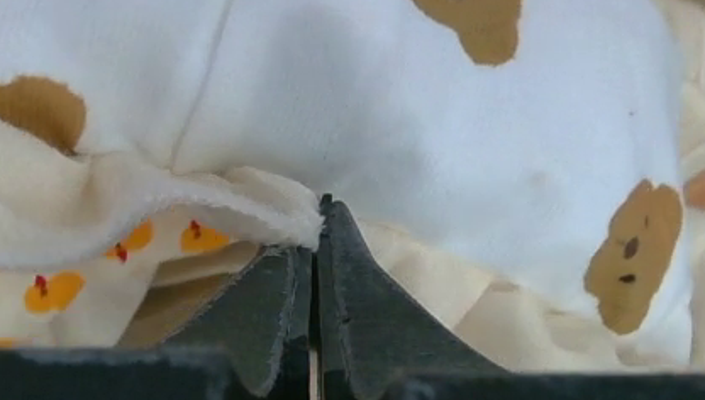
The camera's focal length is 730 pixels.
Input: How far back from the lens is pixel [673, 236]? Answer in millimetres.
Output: 190 millimetres
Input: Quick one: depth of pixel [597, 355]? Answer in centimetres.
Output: 17.3 centimetres
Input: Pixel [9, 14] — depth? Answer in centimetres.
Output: 13.0 centimetres
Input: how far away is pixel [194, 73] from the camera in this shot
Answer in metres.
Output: 0.134 metres
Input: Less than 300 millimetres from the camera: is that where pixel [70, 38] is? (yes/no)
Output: yes
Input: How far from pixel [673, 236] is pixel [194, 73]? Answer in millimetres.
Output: 128 millimetres
